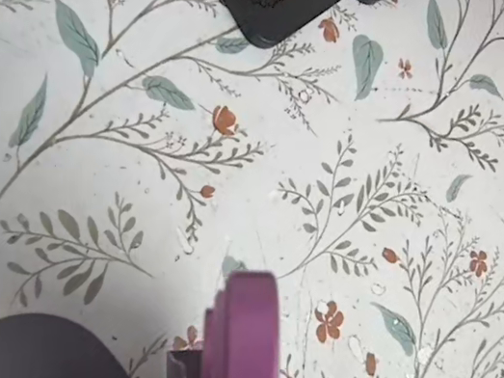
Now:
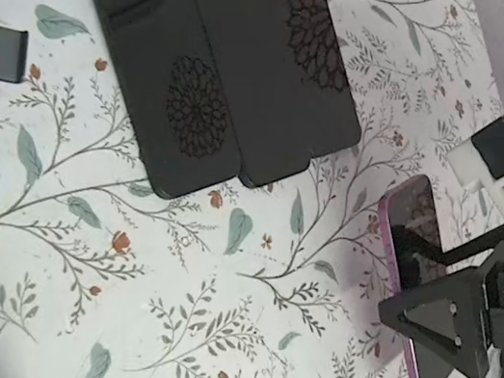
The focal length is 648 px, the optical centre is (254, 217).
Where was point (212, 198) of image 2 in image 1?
[325, 30]
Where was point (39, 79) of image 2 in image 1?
out of view
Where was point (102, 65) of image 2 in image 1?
out of view
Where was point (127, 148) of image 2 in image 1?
out of view
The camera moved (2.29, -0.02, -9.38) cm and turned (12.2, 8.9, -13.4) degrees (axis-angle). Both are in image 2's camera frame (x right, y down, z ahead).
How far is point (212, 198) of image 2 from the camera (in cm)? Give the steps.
In image 1: (325, 30)
Lens distortion: small, but non-square pixels can throw off triangulation
Depth by eye ≈ 41.6 cm
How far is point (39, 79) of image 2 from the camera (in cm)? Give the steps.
In image 1: out of view, so can't triangulate
Depth by eye ≈ 34.8 cm
